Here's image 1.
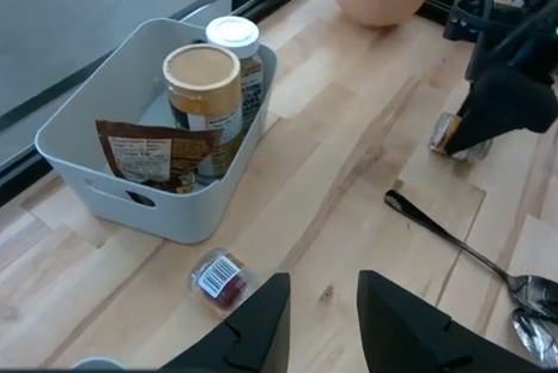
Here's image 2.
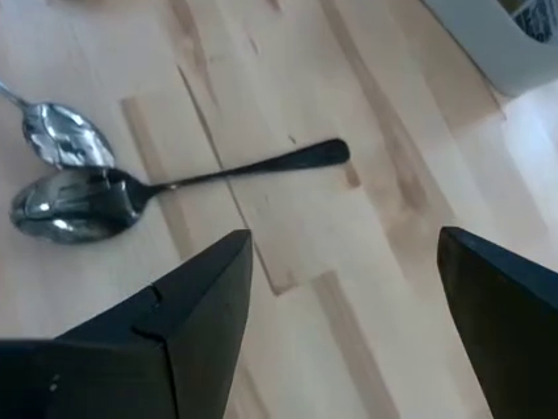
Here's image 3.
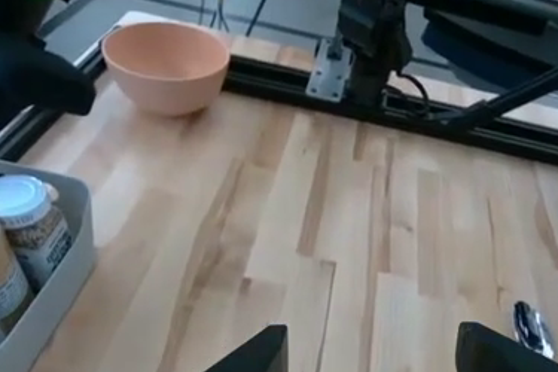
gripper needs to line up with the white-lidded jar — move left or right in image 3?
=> Left.
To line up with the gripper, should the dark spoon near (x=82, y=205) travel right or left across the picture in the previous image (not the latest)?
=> Right.
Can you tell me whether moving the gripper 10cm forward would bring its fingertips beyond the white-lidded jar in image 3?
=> No.
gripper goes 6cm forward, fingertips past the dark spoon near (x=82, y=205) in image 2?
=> No.
